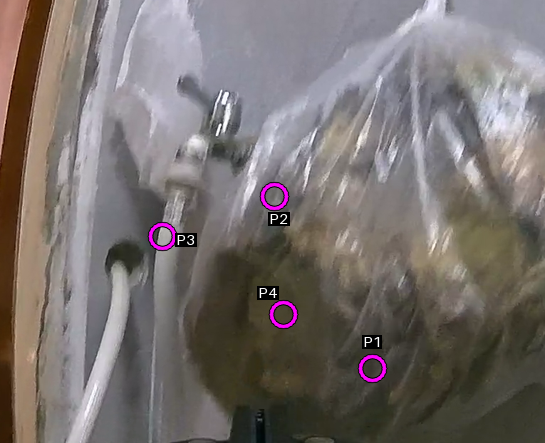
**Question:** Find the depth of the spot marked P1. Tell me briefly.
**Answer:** Looks like 24.7 centimeters.

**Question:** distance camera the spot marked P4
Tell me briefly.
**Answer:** Depth: 25.8 centimeters.

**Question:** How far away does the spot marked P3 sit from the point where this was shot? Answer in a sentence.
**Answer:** It's about 40.8 centimeters away.

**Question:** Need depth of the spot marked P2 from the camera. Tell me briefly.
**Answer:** Approximately 26.0 centimeters.

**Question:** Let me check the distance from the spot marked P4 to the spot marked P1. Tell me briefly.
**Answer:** Best guess: 5.1 centimeters.

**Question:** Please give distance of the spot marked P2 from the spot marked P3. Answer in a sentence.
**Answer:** I'd say 17.4 centimeters.

